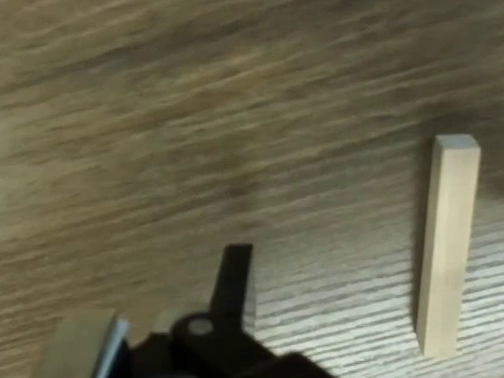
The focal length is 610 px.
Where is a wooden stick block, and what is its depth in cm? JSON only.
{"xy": [455, 157], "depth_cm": 15.7}
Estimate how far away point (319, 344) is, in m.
0.196
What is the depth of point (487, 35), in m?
0.153
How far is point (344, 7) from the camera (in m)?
0.148
